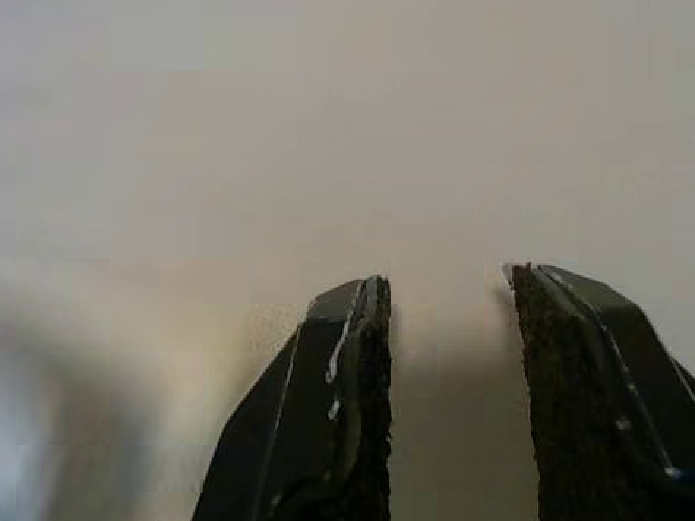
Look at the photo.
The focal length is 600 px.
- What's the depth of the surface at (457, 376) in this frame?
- 4.3in
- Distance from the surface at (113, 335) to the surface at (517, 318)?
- 3.5in
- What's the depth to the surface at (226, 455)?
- 2.6in
